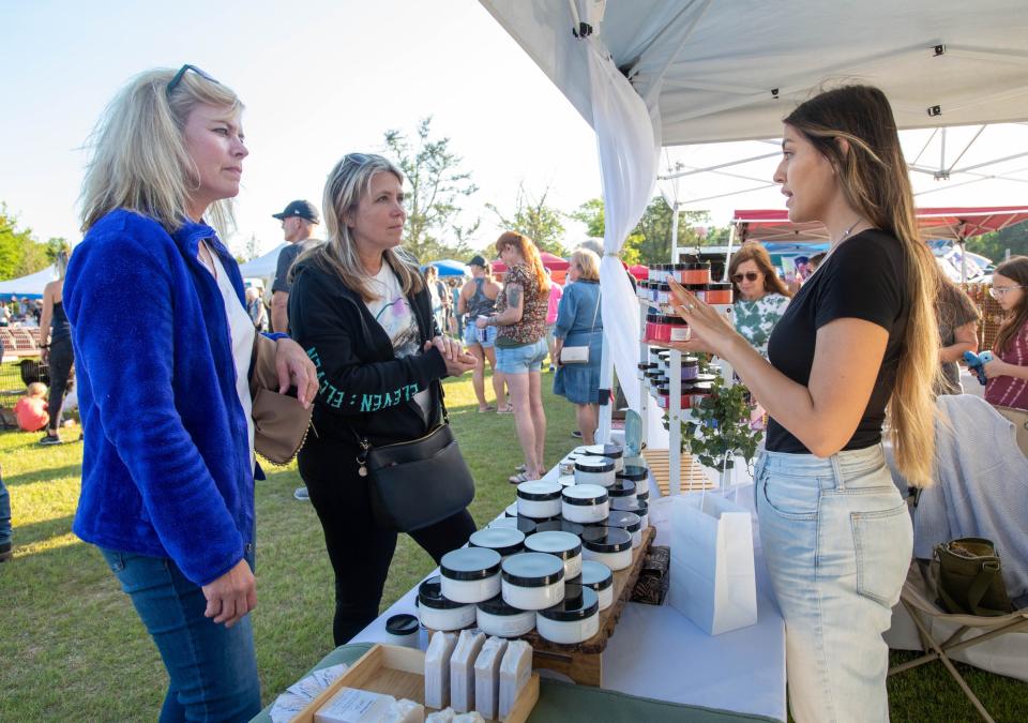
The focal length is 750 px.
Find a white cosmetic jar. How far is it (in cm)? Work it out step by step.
Pixel: (571, 617)
Edges: (542, 636), (598, 598)
Apparent size = √((598 − 542)² + (636 − 598)²) = 68 px
Actual size ≈ 10.0 cm
Depth = focal length × actual size / apparent size = 750 × 10.0 / 68 = 110.3 cm
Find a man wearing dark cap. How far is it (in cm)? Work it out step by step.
Pixel: (298, 244)
Edges: (274, 330), (303, 200)
Apparent size = √((303 − 274)² + (330 − 200)²) = 133 px
Actual size ≈ 68.7 cm
Depth = focal length × actual size / apparent size = 750 × 68.7 / 133 = 387.4 cm
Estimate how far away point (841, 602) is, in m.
1.284
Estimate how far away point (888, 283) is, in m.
1.203
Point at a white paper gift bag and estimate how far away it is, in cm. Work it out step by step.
Pixel: (712, 562)
Edges: (703, 493), (723, 632)
Apparent size = √((723 − 703)² + (632 − 493)²) = 140 px
Actual size ≈ 24.6 cm
Depth = focal length × actual size / apparent size = 750 × 24.6 / 140 = 131.8 cm
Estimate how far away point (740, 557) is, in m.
1.310
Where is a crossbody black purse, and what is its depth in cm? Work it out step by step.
Pixel: (417, 479)
Edges: (371, 495), (465, 462)
Apparent size = √((465 − 371)² + (495 − 462)²) = 100 px
Actual size ≈ 23.2 cm
Depth = focal length × actual size / apparent size = 750 × 23.2 / 100 = 174.0 cm
